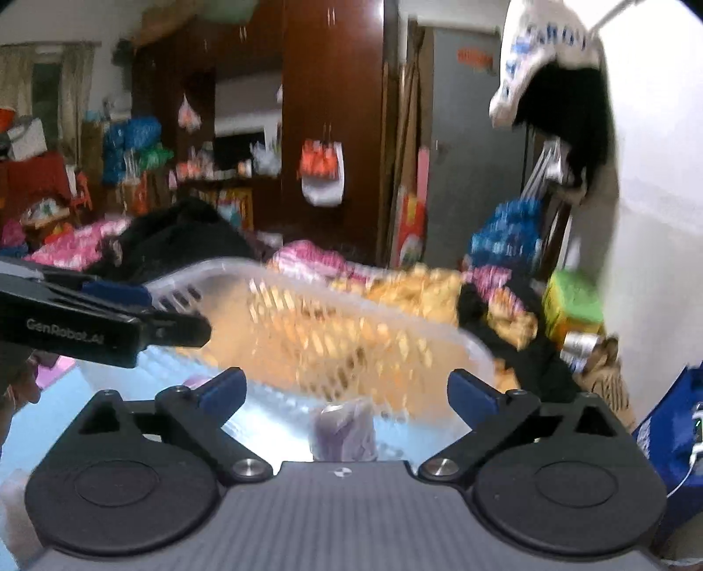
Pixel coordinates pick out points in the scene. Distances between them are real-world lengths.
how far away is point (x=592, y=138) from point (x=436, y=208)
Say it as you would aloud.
One hundred seventy-three centimetres.
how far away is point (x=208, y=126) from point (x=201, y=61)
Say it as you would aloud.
Seventy-eight centimetres.
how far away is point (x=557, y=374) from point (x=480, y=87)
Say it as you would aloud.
Two hundred twenty-five centimetres.
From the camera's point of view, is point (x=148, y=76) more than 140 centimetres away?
Yes.
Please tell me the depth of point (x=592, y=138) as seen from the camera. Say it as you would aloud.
Eighty-one centimetres.
